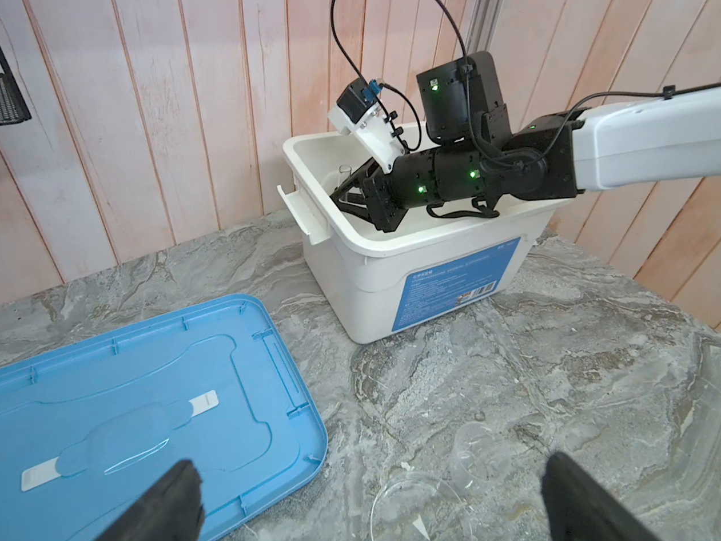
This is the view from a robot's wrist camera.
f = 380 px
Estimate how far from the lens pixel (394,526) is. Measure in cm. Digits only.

35.4

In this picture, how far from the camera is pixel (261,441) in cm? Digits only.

39.2

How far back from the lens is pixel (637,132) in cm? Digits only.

28.2

